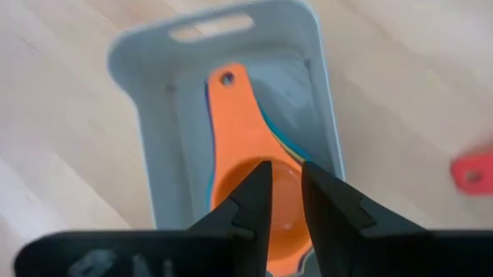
In the gripper's own frame, where vertically is the pale grey basket seen at (137, 101) compared with the gripper's line of pointing (cm)?
Answer: Offset is 0.5 cm up.
How far back from the lens is the pale grey basket seen at (137, 101) (cm)?
Answer: Estimated at 19.6 cm.
Suppose you drive the end effector forward by 20 cm. Would you still come up short of the orange cup seen at (237, 136)? Answer yes or no.
Answer: no
Horizontally speaking, is the orange cup seen at (237, 136) right of the tool tip? Answer yes or no.
Answer: no
Is the pale grey basket seen at (137, 101) positioned to the left or right of the gripper in this frame?
Answer: That's left.
